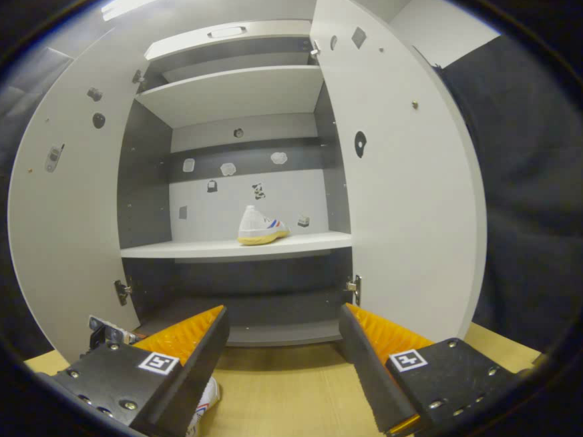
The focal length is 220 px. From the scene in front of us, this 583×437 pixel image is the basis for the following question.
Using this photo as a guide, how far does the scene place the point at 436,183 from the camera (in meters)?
0.14

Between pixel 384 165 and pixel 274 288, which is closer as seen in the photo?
pixel 384 165

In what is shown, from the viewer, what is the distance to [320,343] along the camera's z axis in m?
0.47

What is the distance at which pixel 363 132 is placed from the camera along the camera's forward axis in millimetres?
255

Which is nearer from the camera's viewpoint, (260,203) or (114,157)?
(114,157)

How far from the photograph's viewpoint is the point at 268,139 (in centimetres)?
63.5

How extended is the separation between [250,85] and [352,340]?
0.61 m

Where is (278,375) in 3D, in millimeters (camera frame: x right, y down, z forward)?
(-24, 382, 340)

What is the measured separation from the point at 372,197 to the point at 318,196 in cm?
38.0

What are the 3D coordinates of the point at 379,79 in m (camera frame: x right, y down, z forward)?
(0.099, -0.175, 0.173)

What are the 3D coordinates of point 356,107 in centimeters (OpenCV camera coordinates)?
(9.4, -18.0, 25.6)

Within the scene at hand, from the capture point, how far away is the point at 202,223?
0.63 metres

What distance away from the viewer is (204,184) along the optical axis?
629mm

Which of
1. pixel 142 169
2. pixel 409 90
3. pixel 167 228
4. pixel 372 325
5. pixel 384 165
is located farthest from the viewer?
pixel 167 228

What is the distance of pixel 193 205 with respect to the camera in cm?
62.9

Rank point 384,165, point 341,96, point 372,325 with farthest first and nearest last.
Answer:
point 341,96 → point 384,165 → point 372,325

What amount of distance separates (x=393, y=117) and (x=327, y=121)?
346 mm

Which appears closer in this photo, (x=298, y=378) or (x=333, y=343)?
(x=298, y=378)

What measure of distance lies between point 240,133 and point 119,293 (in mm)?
619

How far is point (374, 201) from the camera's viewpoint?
25.6 centimetres

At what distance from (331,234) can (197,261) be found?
0.40 m

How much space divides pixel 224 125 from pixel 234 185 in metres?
0.24

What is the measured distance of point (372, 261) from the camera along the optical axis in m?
0.28
